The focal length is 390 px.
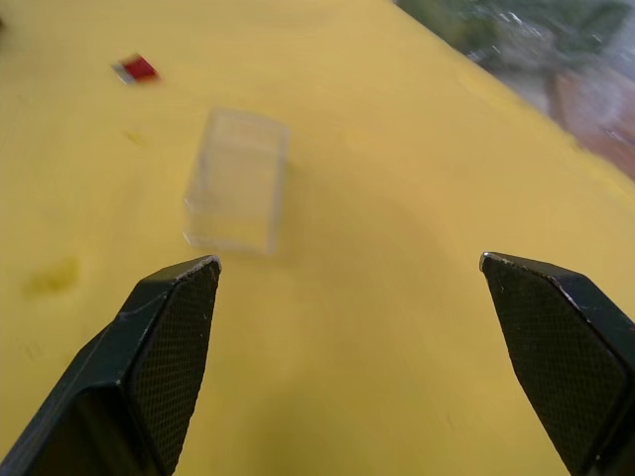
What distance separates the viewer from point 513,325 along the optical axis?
0.293 ft

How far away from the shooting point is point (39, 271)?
0.135 meters

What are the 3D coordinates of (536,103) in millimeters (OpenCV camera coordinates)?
(183, -112, 326)

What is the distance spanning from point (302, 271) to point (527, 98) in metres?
0.283

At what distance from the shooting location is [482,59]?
0.371 meters

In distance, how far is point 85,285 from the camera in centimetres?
13.5

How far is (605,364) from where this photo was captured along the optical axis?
6.1 cm

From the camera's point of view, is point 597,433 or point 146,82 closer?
point 597,433

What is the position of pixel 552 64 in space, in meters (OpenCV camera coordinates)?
(0.228, -0.169, 0.378)

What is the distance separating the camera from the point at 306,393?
0.111 m

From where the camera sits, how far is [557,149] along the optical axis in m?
0.280

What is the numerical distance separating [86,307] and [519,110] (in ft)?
1.052

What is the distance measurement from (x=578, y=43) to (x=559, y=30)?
3.9 centimetres

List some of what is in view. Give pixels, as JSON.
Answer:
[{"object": "clear cover", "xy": [237, 179]}]

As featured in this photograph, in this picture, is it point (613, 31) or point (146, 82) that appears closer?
point (146, 82)

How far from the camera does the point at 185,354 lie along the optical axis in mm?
77

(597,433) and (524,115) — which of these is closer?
(597,433)

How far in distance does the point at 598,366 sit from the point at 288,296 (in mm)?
101
